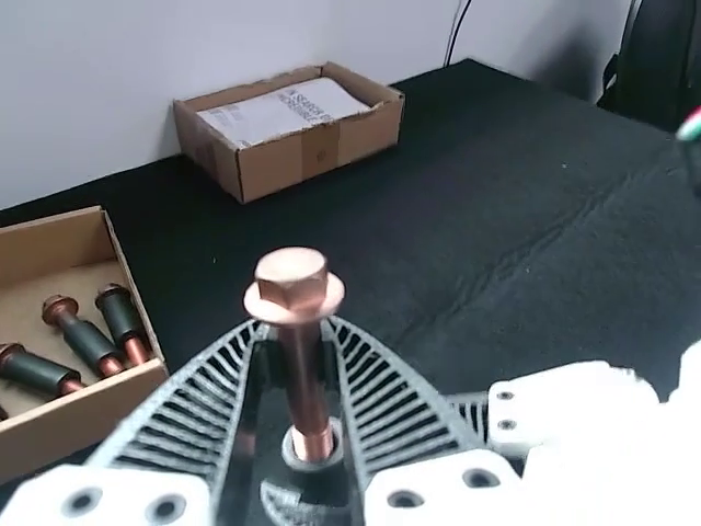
[request] Length of the straight line joining the spot at pixel (x=659, y=283) and the spot at pixel (x=47, y=133) in m? Digits only.
[reply] 0.525
[request] Is the spot at pixel (x=99, y=55) nearer to the camera than the spot at pixel (x=319, y=187), or the other way round?
[reply] spot at pixel (x=99, y=55)
[request] distance camera the spot at pixel (x=47, y=133)
Measure in m. Digits only.
[reply] 0.399
[request] What's the distance from my viewpoint to the spot at pixel (x=107, y=41) in m? Digits only.
[reply] 0.394
[request] How far is the spot at pixel (x=497, y=240) from me, looking through this camera in m? Digits only.
[reply] 0.453
[request] Given the spot at pixel (x=81, y=230) and the spot at pixel (x=659, y=283), return the one farther from the camera.
[reply] spot at pixel (x=659, y=283)
[request] Estimate the true distance between the spot at pixel (x=497, y=240) and the spot at pixel (x=99, y=55). Measure in m. Digits only.
[reply] 0.369
